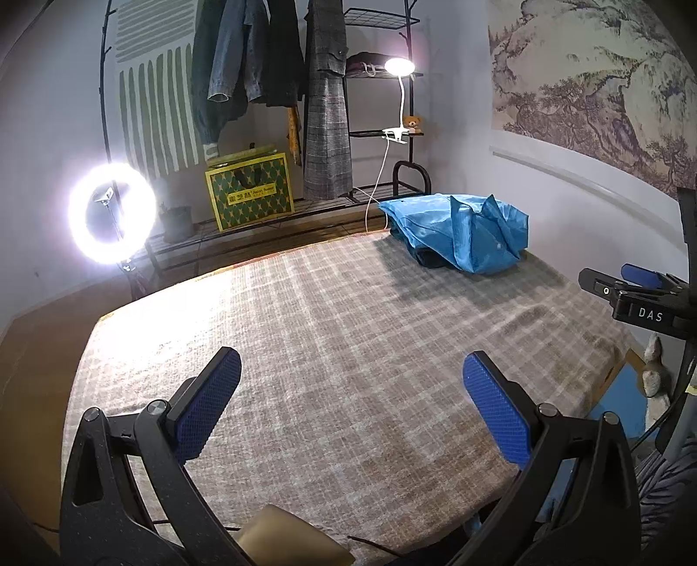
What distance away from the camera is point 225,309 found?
19.73 inches

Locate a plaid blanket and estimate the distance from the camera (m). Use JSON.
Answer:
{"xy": [349, 348], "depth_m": 0.406}

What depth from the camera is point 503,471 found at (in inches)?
8.46

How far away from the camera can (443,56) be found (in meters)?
1.203

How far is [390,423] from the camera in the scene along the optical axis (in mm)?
297

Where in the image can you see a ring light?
(112,212)

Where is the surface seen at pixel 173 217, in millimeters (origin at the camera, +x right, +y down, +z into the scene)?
(-796, -262, 1006)

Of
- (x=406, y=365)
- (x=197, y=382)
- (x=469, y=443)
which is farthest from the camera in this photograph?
(x=406, y=365)

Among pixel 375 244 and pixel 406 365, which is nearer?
pixel 406 365

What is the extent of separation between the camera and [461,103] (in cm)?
125.6

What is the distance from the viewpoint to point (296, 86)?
2.396 feet

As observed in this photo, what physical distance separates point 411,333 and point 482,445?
0.712 ft

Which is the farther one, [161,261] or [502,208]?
[161,261]

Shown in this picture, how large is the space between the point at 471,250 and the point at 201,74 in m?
0.936

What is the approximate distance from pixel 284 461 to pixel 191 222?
1163 millimetres

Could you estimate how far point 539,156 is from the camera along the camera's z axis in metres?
0.893

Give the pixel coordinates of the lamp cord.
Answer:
(382, 168)

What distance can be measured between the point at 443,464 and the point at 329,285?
393mm

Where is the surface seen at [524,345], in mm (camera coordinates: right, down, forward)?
(297, 119, 375)

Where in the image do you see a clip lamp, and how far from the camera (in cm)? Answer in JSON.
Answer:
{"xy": [399, 68], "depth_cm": 77.3}

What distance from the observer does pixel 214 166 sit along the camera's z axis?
1.004 meters
